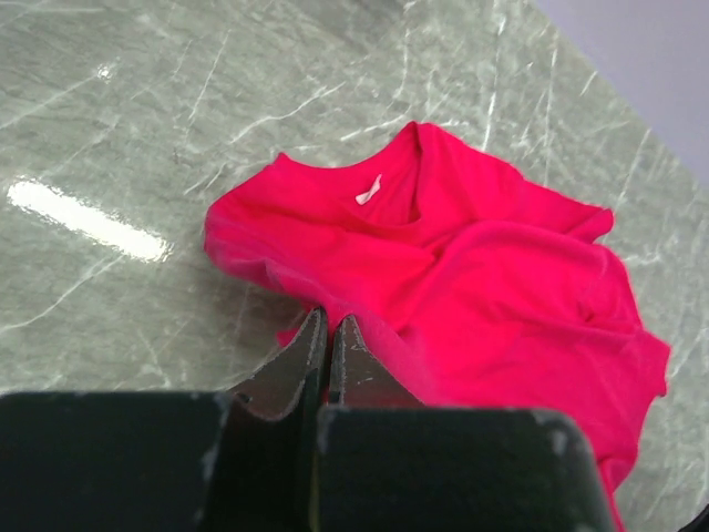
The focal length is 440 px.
pixel (361, 187) depth value (m) = 0.394
pixel (542, 106) depth value (m) = 0.552
depth excess of pixel (681, 156) over pixel (279, 401) (m) = 0.648
depth margin pixel (474, 53) over pixel (178, 181) (m) = 0.174
range to pixel (235, 351) (m) = 0.333
